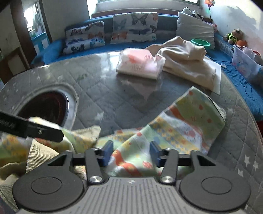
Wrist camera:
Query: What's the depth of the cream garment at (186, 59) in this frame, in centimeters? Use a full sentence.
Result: The camera's distance to the cream garment at (186, 59) comes out to 31.9 cm.
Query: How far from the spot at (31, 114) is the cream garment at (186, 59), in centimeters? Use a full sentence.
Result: The vector from the cream garment at (186, 59) to the spot at (31, 114) has a length of 49.4 cm.
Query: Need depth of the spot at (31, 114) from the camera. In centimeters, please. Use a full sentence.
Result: The range from the camera to the spot at (31, 114) is 27.2 cm.
